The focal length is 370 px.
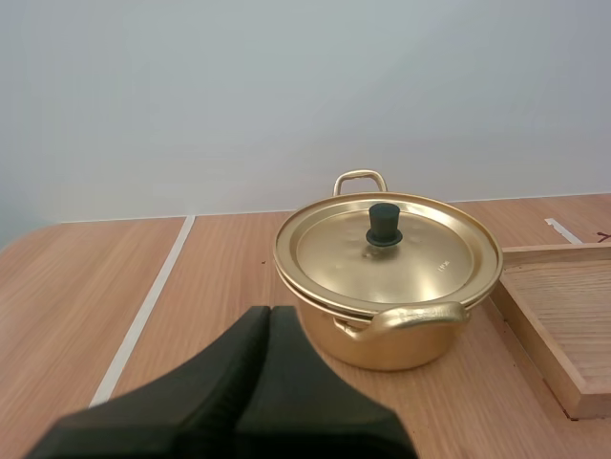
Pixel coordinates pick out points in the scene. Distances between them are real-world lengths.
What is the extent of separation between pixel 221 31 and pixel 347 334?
33.6 centimetres

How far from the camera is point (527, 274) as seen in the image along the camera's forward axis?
0.346m

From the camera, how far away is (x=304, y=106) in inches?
17.06

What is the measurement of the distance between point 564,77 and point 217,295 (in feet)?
1.495

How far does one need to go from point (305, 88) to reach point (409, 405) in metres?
0.337

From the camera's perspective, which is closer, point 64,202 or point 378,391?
point 378,391

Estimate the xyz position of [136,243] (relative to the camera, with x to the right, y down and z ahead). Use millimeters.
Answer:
(-212, 18, 445)

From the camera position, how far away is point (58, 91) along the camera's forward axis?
414 millimetres

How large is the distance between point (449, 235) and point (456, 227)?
0.016 meters

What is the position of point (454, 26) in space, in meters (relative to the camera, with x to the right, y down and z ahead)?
(0.153, -0.217, 0.394)

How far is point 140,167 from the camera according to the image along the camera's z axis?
0.465m

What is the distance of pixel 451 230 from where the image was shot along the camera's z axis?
308 millimetres

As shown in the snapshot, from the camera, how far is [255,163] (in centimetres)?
46.7

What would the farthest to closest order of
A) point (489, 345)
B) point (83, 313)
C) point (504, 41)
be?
point (504, 41)
point (83, 313)
point (489, 345)

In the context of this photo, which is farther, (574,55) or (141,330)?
(574,55)

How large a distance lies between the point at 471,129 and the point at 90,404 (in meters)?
0.469

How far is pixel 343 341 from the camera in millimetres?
254

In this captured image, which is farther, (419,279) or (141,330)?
(141,330)

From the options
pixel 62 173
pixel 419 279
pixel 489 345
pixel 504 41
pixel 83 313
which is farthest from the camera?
pixel 62 173

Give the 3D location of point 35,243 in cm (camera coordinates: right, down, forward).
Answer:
(-34.2, 1.8, 45.5)

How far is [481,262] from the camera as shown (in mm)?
260

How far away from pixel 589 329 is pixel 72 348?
1.354 feet

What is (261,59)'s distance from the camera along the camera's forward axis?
1.330 ft
